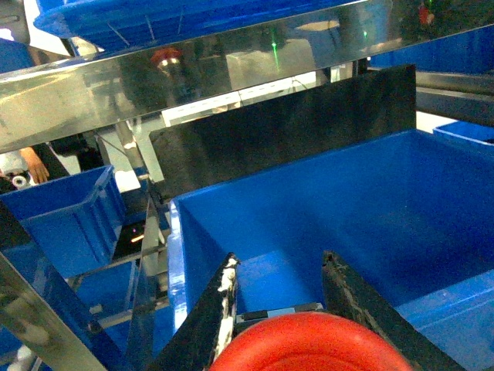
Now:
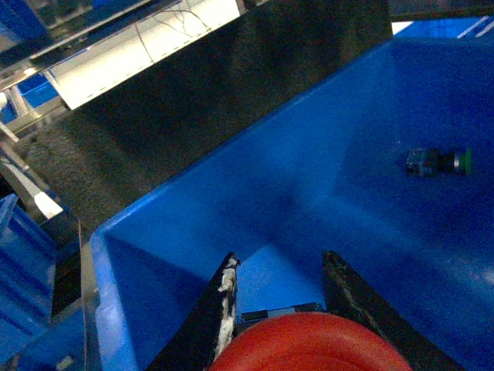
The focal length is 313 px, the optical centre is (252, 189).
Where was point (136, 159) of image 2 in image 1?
[212, 162]
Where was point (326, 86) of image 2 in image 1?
[351, 149]
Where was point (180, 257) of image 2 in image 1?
[217, 235]
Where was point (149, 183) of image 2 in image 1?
[214, 179]
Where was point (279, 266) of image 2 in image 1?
[283, 265]
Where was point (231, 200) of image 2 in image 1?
[263, 207]
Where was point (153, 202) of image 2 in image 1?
[213, 191]
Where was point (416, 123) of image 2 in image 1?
[419, 194]
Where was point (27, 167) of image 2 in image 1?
[150, 148]
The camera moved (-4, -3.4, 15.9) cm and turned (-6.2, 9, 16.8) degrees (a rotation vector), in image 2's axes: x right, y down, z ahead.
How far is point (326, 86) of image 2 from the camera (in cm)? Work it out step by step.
Same point in image 1: (351, 149)
Lens distortion: small
With the camera's turn undone = (351, 149) rotated by (6.2, -9, -16.8) degrees = (281, 96)
Shift in x = 281 - 326 = -45 px
Pixels from centre = 281 - 252 = 29 px
Depth = (focal length × move right - pixels from centre × move ahead) / shift = (313 × (-4) - 29 × 15.9) / (-45) = (-1252 - 461.1) / (-45) = -1713.1 / (-45) = 38.1 cm
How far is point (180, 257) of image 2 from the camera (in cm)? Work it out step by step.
Same point in image 1: (217, 235)
Lens distortion: small
With the camera's turn undone = (217, 235) rotated by (6.2, -9, -16.8) degrees = (178, 217)
Shift in y = 217 - 257 = -40 px
Pixels from centre = 217 - 189 = 28 px
Depth = (focal length × move down - pixels from centre × move ahead) / shift = (313 × (-3.4) - 28 × 15.9) / (-40) = (-1064.2 - 445.2) / (-40) = -1509.4 / (-40) = 37.7 cm
